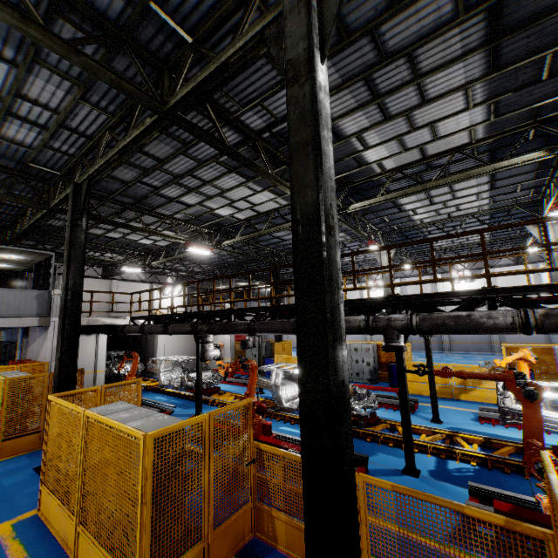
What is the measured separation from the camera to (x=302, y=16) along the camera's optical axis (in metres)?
3.55

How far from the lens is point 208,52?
511 centimetres

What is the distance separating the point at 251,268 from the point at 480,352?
2354 centimetres

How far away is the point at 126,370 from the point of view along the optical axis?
19125 millimetres

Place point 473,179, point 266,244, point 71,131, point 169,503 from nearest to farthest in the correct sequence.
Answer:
1. point 169,503
2. point 71,131
3. point 473,179
4. point 266,244

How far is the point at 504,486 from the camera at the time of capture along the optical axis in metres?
5.97

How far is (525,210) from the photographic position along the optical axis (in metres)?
13.9

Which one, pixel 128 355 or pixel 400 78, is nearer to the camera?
pixel 400 78

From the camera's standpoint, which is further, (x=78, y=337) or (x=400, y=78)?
(x=78, y=337)

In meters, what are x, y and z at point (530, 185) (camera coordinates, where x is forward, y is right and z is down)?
(12.24, 11.04, -4.11)

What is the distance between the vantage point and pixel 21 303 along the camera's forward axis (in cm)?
1195

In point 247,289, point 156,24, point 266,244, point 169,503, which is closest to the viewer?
point 169,503

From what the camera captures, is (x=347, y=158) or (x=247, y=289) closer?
(x=347, y=158)

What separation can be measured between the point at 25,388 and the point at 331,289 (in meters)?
10.6

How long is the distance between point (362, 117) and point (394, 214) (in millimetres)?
8192

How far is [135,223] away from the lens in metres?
15.2

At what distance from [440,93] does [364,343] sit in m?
13.0

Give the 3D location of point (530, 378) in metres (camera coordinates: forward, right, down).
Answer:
(11.60, 10.46, 4.15)

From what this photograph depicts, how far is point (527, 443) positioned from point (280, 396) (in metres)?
7.07

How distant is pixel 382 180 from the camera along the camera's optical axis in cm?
1134

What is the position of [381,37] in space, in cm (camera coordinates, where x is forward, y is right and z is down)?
(559, 205, -483)

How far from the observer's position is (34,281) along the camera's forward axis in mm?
14688

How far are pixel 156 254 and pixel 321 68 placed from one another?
20.7m
